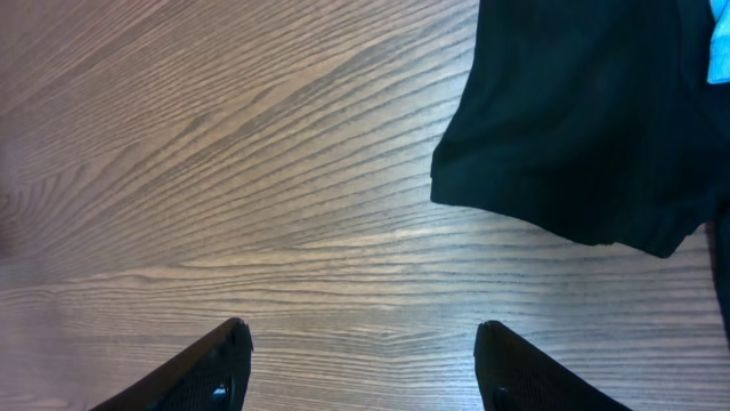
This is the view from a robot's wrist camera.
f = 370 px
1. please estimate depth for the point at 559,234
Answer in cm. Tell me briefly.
The point at 559,234 sits 20.5 centimeters from the camera.
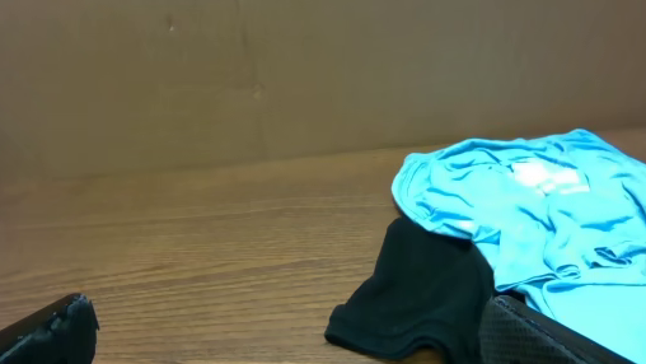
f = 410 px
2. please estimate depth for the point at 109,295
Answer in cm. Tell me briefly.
The point at 109,295 sits 39.6 centimeters from the camera.
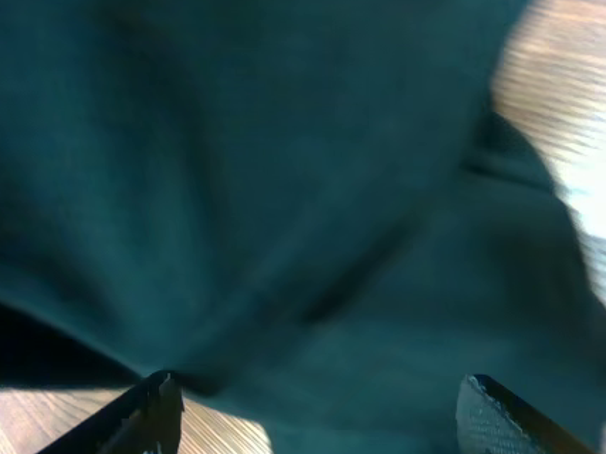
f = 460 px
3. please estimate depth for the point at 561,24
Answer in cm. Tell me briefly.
The point at 561,24 sits 23.6 centimeters from the camera.
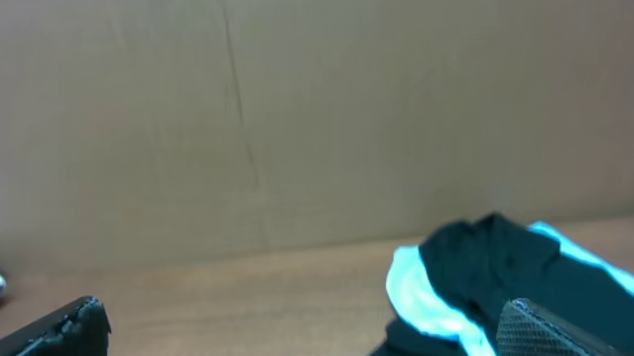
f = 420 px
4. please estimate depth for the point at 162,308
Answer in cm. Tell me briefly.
The point at 162,308 sits 60.5 centimeters from the camera.
